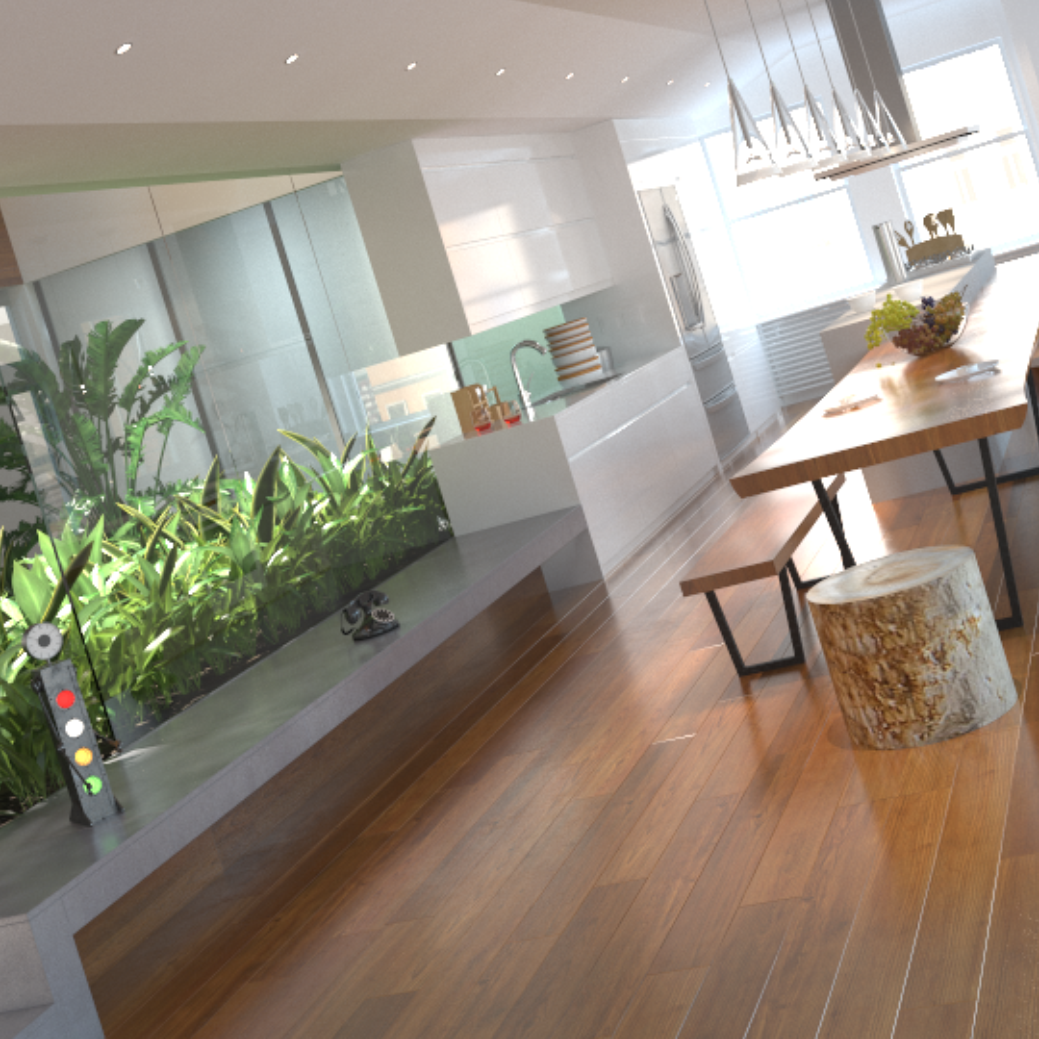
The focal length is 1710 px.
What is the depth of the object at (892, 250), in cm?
966.1
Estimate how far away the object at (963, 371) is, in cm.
575.4
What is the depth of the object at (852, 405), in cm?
593.1
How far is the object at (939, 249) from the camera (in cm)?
1048.0
